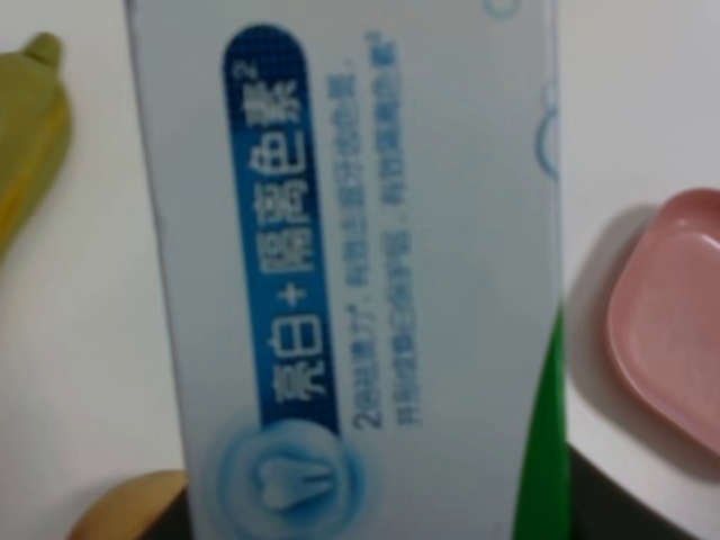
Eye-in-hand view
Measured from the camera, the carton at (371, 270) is 7 cm away.
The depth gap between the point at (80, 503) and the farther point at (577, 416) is 6 cm.
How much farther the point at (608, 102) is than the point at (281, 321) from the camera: 32 cm.
